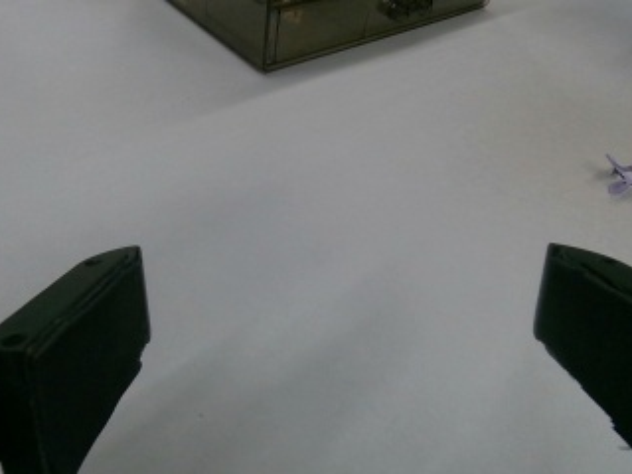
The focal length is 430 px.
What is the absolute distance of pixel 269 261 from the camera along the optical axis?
15.4cm

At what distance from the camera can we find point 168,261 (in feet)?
0.480

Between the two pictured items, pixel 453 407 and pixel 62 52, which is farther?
pixel 62 52

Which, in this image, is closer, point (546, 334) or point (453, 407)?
point (546, 334)

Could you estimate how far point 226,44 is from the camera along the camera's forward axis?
9.80 inches

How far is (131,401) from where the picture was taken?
0.115 metres

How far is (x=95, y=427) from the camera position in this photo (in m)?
0.067

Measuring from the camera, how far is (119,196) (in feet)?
0.531

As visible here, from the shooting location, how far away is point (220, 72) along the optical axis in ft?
0.757

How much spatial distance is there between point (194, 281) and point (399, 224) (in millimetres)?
85

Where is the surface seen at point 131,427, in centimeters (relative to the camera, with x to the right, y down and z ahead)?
(-4.9, 5.0, 11.1)

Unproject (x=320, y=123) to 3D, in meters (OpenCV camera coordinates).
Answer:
(0.002, -0.057, 0.214)

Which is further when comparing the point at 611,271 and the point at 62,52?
the point at 62,52

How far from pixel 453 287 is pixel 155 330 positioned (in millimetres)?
105

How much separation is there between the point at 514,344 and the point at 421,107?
0.465 feet

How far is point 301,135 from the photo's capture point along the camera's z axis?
0.672 feet

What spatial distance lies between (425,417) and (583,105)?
0.786ft

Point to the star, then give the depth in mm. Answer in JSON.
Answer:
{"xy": [629, 178], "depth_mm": 226}
